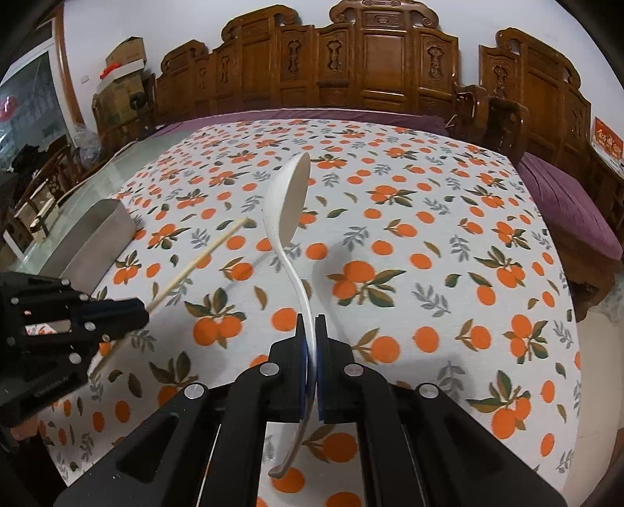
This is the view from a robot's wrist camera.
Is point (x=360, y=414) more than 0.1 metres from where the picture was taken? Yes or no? no
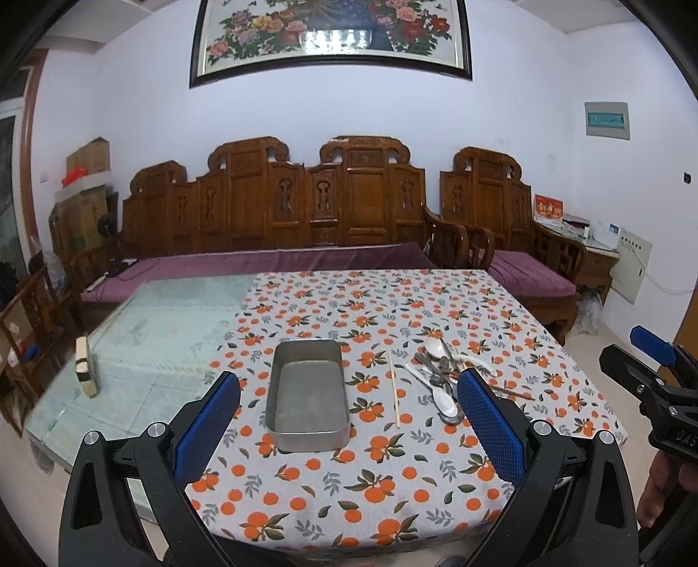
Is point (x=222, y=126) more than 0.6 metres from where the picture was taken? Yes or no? yes
